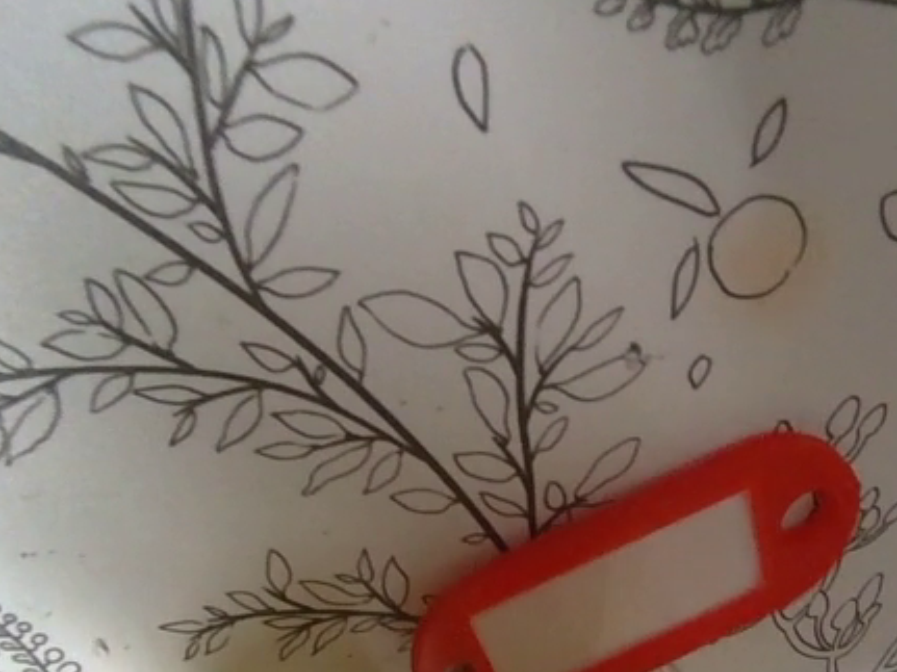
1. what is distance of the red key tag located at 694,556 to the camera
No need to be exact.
8 cm
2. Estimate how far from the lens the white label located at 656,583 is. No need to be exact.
8 cm
